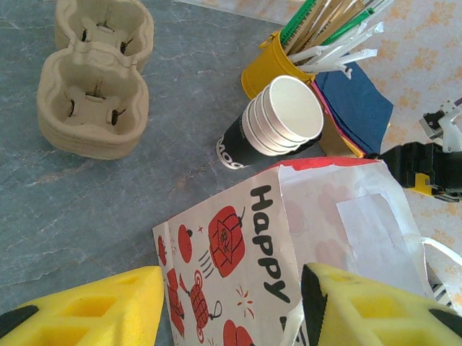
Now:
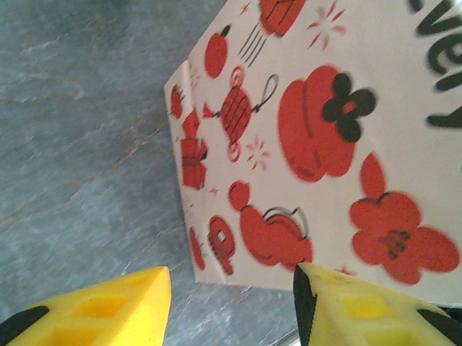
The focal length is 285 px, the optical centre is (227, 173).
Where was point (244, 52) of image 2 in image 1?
[202, 264]
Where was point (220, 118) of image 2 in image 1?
[190, 298]
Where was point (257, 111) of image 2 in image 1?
[211, 319]
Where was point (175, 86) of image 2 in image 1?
[160, 237]
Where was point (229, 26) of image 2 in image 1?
[191, 231]
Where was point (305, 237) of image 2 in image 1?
out of view
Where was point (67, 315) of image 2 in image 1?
on the gripper
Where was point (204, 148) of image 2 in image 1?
[182, 310]
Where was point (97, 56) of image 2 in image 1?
[96, 217]
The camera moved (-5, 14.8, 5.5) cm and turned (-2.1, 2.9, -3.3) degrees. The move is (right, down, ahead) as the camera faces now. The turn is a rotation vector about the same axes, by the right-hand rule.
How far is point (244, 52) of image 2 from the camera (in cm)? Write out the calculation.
Match in image 1: (202, 264)
Lens distortion: small
With the camera's turn undone = (202, 264) rotated by (2.1, -2.9, 3.3) degrees = (183, 251)
Shift in y = 251 - 52 = 199 px
Pixels from centre = 251 - 173 = 78 px
Depth = (focal length * move down - pixels from centre * move ahead) / shift = (285 * 14.8 - 78 * 5.5) / 199 = (4218 - 429) / 199 = 3789 / 199 = 19.0 cm
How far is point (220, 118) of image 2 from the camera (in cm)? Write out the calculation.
Match in image 1: (190, 298)
Lens distortion: small
With the camera's turn undone = (190, 298) rotated by (2.1, -2.9, 3.3) degrees = (169, 284)
Shift in y = 284 - 118 = 166 px
Pixels from centre = 284 - 173 = 111 px
Depth = (focal length * move down - pixels from centre * move ahead) / shift = (285 * 14.8 - 111 * 5.5) / 166 = (4218 - 610.5) / 166 = 3607.5 / 166 = 21.7 cm
